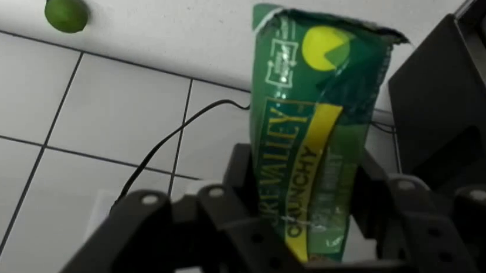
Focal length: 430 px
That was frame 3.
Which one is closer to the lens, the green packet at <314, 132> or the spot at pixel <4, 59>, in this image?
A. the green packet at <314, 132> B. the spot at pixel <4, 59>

A

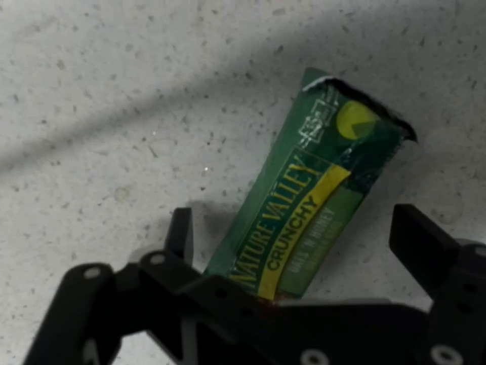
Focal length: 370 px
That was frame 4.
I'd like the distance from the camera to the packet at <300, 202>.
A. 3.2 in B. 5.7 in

B

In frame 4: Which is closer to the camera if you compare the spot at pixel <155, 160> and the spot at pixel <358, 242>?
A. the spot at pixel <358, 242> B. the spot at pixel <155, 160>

B

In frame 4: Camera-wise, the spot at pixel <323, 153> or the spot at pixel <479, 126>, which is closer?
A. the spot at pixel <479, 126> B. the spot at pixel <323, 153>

B

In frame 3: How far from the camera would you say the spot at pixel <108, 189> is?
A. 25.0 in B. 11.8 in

A

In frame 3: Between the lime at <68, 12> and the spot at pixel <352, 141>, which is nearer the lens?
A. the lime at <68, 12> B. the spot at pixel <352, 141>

B

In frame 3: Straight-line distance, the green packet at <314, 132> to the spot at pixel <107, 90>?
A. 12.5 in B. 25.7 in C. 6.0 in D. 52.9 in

B

